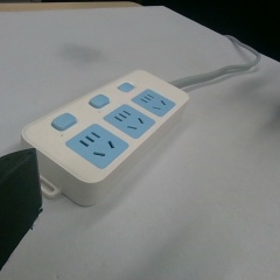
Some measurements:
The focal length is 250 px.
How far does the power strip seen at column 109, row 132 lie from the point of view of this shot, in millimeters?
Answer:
196 millimeters
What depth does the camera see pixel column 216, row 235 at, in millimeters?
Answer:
185 millimeters
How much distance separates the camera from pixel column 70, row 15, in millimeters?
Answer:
443 millimeters
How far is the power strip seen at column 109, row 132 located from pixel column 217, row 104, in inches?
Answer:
7.5 inches
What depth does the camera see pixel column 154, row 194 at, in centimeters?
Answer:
20.0 centimeters
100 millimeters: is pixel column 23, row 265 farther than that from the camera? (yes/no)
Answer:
Yes
